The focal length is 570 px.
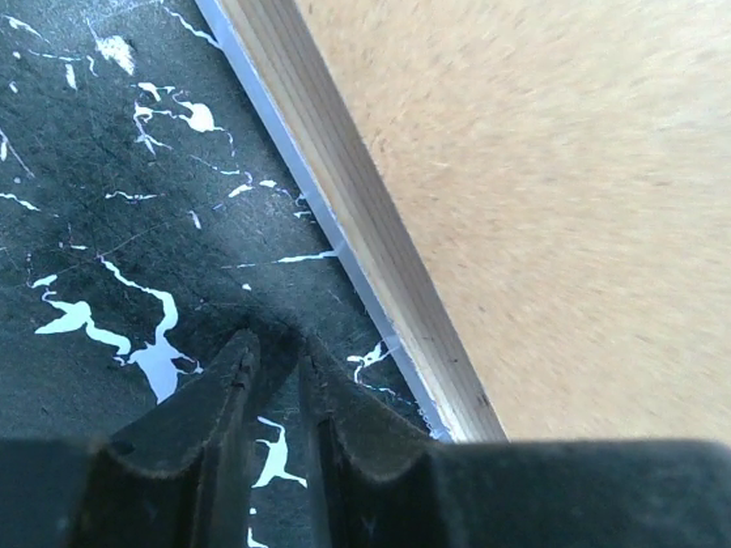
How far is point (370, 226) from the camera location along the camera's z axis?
149 millimetres

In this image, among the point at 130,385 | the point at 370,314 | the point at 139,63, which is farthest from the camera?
the point at 370,314

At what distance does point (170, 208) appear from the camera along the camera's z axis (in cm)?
12.9

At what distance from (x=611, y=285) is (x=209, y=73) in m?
0.137

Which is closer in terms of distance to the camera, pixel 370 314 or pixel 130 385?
pixel 130 385

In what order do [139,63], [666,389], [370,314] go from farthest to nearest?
1. [666,389]
2. [370,314]
3. [139,63]

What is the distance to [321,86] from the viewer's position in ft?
0.437

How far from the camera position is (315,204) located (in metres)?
0.141

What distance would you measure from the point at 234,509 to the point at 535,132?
0.121 metres

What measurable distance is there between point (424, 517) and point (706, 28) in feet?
0.569

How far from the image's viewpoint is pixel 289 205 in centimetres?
14.0

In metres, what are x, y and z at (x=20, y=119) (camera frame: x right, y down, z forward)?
(-0.073, -0.033, 0.110)

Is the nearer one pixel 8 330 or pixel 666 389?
pixel 8 330

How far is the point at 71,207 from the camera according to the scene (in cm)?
12.0

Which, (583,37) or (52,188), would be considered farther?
(583,37)

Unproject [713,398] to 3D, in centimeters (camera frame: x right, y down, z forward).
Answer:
(12.5, 4.5, 22.4)

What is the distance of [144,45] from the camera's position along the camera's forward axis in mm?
116

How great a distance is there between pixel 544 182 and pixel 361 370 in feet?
0.240

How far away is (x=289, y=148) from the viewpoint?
0.135 metres

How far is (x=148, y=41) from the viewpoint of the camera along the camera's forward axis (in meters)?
0.116

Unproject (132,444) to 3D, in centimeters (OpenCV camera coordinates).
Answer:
(-3.1, 2.3, 7.2)

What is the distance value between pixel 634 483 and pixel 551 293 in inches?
5.89
